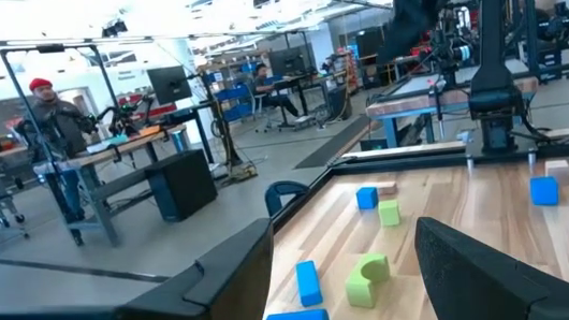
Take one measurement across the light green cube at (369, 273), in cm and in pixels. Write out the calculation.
Physical span ~ 6.9 cm
Endpoints: (354, 305), (380, 254)
Apparent span = sqrt((380 - 354)**2 + (305 - 254)**2) = 57 px
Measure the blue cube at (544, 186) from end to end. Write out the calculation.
Physical span ~ 3.9 cm
Endpoints: (544, 177), (544, 204)
Apparent span = 204 - 177 = 27 px
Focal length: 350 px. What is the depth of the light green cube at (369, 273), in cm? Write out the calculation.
Depth = focal length * physical span / apparent span = 350 * 6.9 / 57 = 42.4 cm
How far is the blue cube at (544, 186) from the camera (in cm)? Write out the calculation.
Depth = focal length * physical span / apparent span = 350 * 3.9 / 27 = 50.6 cm
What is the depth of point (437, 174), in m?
0.703
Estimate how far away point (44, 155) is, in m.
3.375
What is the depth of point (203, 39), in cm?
536.2
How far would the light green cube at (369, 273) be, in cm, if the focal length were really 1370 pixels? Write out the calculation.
Depth = focal length * physical span / apparent span = 1370 * 6.9 / 57 = 165.8 cm
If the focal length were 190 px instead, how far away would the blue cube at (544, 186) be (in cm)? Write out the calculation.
Depth = focal length * physical span / apparent span = 190 * 3.9 / 27 = 27.4 cm
